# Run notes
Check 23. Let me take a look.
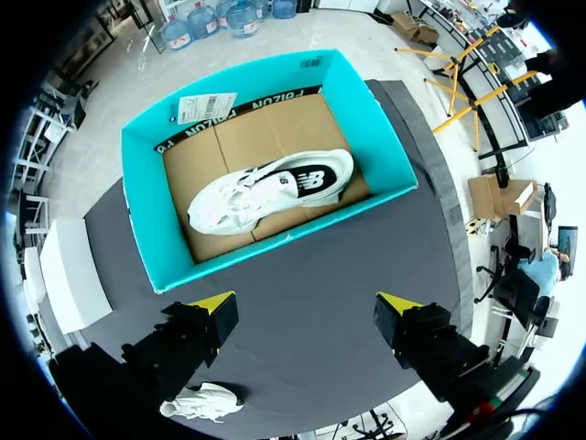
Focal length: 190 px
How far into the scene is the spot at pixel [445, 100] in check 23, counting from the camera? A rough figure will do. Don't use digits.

One thousand three hundred thirty-two millimetres.

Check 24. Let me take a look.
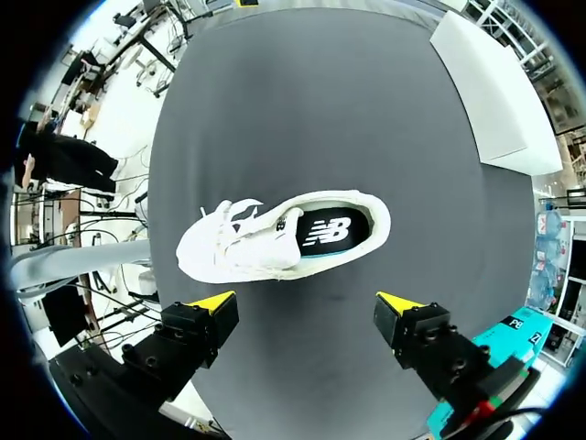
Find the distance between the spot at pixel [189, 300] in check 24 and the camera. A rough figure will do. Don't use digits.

Two hundred eighty-six millimetres.

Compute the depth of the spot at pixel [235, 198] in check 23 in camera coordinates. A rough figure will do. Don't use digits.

Two hundred seventy-six millimetres.

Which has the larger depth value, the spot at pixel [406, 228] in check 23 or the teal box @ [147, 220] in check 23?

The spot at pixel [406, 228] in check 23.

